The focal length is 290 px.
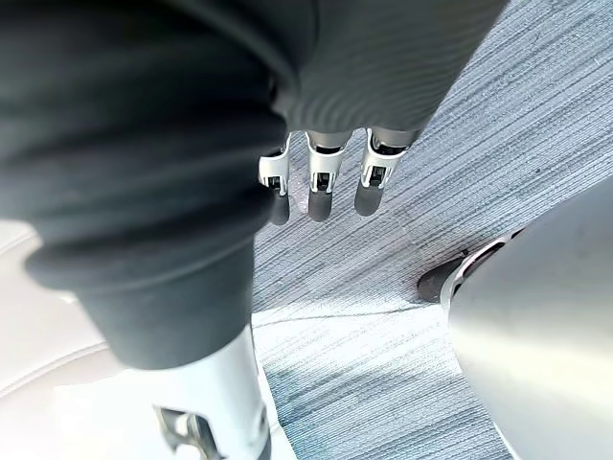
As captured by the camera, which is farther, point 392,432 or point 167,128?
point 392,432

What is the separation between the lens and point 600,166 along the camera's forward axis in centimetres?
44.6

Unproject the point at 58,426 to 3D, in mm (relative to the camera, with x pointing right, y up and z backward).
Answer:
(-260, -200, -309)

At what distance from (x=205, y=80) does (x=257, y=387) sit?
0.077 metres

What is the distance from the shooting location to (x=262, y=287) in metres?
0.632

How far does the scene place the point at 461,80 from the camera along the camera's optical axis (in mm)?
531

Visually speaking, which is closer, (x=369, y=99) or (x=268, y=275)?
(x=369, y=99)

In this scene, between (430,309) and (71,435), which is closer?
(71,435)

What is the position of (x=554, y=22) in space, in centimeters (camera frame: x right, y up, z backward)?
(44.0, 37.9, -48.7)

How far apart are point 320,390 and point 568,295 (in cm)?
51.6

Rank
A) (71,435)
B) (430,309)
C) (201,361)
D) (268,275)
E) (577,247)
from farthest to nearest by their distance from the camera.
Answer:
(268,275) → (430,309) → (71,435) → (577,247) → (201,361)

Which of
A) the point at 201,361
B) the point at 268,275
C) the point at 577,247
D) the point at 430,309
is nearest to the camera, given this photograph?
the point at 201,361

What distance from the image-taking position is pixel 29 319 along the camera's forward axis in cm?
35.5

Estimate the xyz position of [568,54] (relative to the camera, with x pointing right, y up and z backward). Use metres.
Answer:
(0.451, 0.315, -0.475)

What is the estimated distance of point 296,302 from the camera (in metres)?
0.603

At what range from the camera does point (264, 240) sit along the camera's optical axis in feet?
2.100

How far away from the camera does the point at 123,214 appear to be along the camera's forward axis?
0.049m

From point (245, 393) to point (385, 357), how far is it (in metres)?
0.524

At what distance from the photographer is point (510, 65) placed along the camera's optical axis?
505 millimetres

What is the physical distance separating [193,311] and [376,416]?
589 mm

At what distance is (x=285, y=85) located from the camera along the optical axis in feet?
0.199

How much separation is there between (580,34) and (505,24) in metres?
0.120

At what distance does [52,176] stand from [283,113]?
0.152ft
